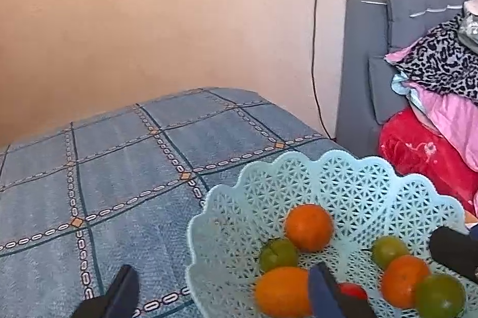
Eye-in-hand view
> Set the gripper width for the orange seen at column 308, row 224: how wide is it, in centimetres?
The orange seen at column 308, row 224: about 3.9 cm.
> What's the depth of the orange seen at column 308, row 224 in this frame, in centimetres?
23.0 cm.
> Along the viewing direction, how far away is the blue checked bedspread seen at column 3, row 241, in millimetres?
273 mm.
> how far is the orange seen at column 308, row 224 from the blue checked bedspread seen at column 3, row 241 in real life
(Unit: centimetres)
About 30.3 cm, straight-line.
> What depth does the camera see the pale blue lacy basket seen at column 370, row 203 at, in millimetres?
Approximately 260 mm.
